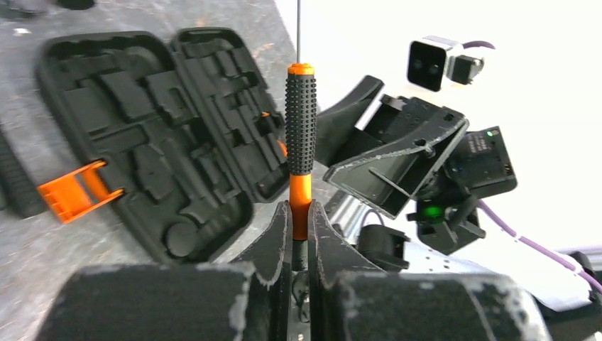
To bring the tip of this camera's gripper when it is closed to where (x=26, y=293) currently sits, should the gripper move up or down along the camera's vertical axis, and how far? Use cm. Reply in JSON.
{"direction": "down", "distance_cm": 7.3}

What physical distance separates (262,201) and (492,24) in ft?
1.746

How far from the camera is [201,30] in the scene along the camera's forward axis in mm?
413

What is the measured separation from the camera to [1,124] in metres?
0.242

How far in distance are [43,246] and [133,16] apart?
0.905ft

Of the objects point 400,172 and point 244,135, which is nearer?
point 400,172

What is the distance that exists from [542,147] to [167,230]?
0.686 m

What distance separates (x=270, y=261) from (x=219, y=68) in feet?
1.368

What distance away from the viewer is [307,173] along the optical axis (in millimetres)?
133

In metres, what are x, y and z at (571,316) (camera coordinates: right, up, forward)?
(0.340, -0.186, 0.392)

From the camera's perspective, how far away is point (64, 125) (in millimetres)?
259

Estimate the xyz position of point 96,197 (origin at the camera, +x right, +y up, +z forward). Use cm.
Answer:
(-18.7, -2.3, 27.3)

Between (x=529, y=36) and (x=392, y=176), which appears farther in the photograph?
(x=529, y=36)

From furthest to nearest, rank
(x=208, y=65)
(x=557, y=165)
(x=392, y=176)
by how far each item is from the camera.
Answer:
(x=557, y=165)
(x=208, y=65)
(x=392, y=176)

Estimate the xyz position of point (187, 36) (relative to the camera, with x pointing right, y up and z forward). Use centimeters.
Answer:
(-15.5, 17.7, 39.9)

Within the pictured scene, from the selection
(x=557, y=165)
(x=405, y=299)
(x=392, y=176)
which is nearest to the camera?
(x=405, y=299)

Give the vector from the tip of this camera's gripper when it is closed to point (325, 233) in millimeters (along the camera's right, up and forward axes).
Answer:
(8, -2, -47)

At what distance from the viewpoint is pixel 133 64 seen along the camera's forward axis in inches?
13.47

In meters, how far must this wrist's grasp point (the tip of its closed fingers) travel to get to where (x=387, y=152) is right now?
0.104

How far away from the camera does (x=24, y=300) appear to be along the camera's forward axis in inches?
8.96

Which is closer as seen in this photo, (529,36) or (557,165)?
(529,36)

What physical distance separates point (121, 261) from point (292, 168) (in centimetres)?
24.5

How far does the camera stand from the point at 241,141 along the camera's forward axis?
17.22 inches

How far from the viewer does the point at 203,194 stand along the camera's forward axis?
36.7 centimetres

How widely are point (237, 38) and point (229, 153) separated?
7.89 inches

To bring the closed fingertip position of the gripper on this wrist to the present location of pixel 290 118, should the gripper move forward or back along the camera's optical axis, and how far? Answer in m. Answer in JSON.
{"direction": "back", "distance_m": 0.024}

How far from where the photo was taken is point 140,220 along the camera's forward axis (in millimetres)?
284
